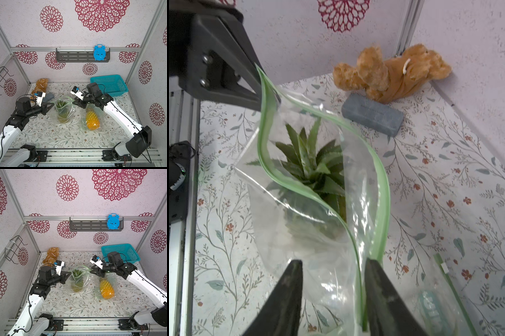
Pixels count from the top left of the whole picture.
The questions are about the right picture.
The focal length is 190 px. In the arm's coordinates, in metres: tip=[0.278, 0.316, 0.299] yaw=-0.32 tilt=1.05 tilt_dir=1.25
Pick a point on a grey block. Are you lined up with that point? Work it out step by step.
Grey block: pixel (373, 117)
Spot straight below the gripper: (333, 291)
Gap right in the image ≈ 0.099 m
Gap up in the image ≈ 0.362 m
Image right, in the arm's axes = (cos(yaw), sin(yaw)) = (cos(-0.32), sin(-0.32)) = (0.949, -0.315)
Image up, in the arm's axes = (-sin(yaw), cos(yaw)) = (0.315, 0.949)
Move = gap right × image right + gap up × image up = 0.099 × (0.949, -0.315) + 0.362 × (0.315, 0.949) = (0.208, 0.312) m
Target = tip + move = (0.278, 0.316) + (0.208, 0.312) = (0.486, 0.628) m
Distance to move = √(0.208² + 0.312²) = 0.375 m
Lined up (within 0.02 m)? 0.375 ≥ 0.02, so no
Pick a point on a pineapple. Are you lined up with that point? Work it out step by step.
Pineapple: pixel (314, 166)
Spot straight below the gripper: (333, 291)
Gap right in the image ≈ -0.021 m
Gap up in the image ≈ 0.099 m
Image right, in the arm's axes = (cos(yaw), sin(yaw)) = (cos(-0.32), sin(-0.32)) = (0.949, -0.315)
Image up, in the arm's axes = (-sin(yaw), cos(yaw)) = (0.315, 0.949)
Move = gap right × image right + gap up × image up = -0.021 × (0.949, -0.315) + 0.099 × (0.315, 0.949) = (0.011, 0.101) m
Target = tip + move = (0.278, 0.316) + (0.011, 0.101) = (0.289, 0.417) m
Distance to move = √(0.011² + 0.101²) = 0.102 m
Lined up (within 0.02 m)? 0.102 ≥ 0.02, so no
